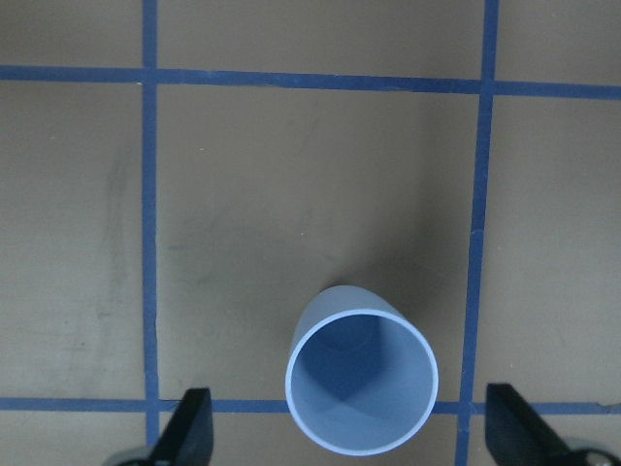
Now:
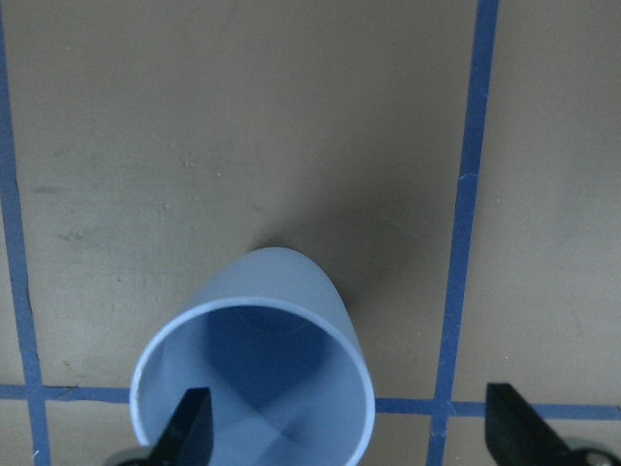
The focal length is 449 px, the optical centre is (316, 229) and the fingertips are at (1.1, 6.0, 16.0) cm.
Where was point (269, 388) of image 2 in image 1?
[348, 387]
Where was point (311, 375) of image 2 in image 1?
[381, 373]
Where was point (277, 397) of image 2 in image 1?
[355, 392]
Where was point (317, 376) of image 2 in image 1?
[385, 374]
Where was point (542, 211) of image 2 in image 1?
[530, 255]
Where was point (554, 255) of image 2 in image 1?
[541, 287]
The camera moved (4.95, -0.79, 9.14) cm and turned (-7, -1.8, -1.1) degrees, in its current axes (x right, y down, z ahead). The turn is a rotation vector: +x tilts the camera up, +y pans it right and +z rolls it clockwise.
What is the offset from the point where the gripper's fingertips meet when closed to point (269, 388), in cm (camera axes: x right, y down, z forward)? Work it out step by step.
Same point in image 1: (348, 387)
Lens distortion: small
Corrected for the turn = (348, 387) rotated by (7, 1.8, 1.1) degrees = (358, 329)
Parallax in x = 358 - 269 = 89 px
Pixels from centre = 358 - 316 = 42 px
Depth = (focal length * move right - pixels from centre * move ahead) / parallax = (449 * 4.95 - 42 * 9.14) / 89 = (2222.55 - 383.88) / 89 = 1838.67 / 89 = 20.7 cm
Right of the camera = (x - centre x) * depth / focal length = (269 - 316) * 20.7 / 449 = -2.2 cm
Down from the camera = (y - centre y) * depth / focal length = (388 - 229) * 20.7 / 449 = 7.3 cm
From the fingertips = (right, down, depth) - fingertips = (-2.2, 7.3, 20.7) - (1.1, 6.0, 16.0) = (-3.3, 1.3, 4.7) cm
Would closing now pinch that exact spot? no
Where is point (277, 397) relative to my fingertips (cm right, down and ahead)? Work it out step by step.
Same point in image 1: (355, 392)
Lens distortion: small
Corrected for the turn = (355, 392) rotated by (7, 1.8, 1.1) degrees = (365, 333)
Parallax in x = 365 - 277 = 88 px
Pixels from centre = 365 - 316 = 49 px
Depth = (focal length * move right - pixels from centre * move ahead) / parallax = (449 * 4.95 - 49 * 9.14) / 88 = (2222.55 - 447.86) / 88 = 1774.69 / 88 = 20.2 cm
Right of the camera = (x - centre x) * depth / focal length = (277 - 316) * 20.2 / 449 = -1.8 cm
Down from the camera = (y - centre y) * depth / focal length = (397 - 229) * 20.2 / 449 = 7.6 cm
From the fingertips = (right, down, depth) - fingertips = (-1.8, 7.6, 20.2) - (1.1, 6.0, 16.0) = (-2.9, 1.6, 4.2) cm
Would closing now pinch that exact spot? no
